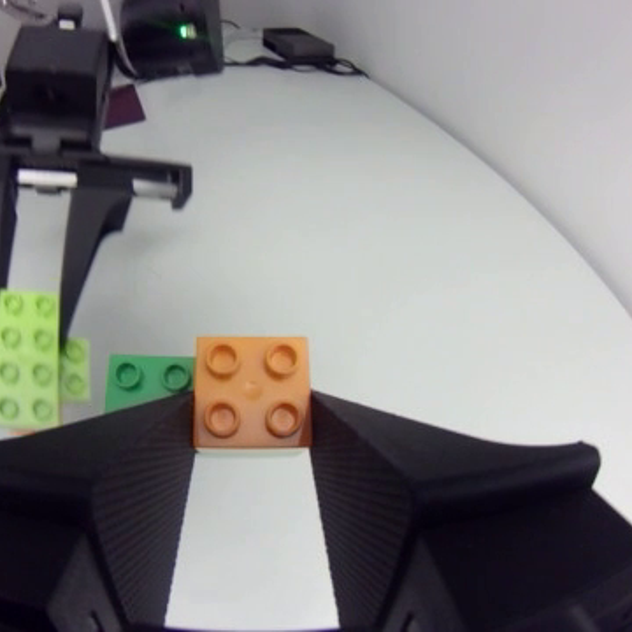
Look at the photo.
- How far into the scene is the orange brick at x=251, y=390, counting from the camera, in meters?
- 0.109 meters.
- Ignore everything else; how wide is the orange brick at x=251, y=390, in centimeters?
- 3.2 centimeters.
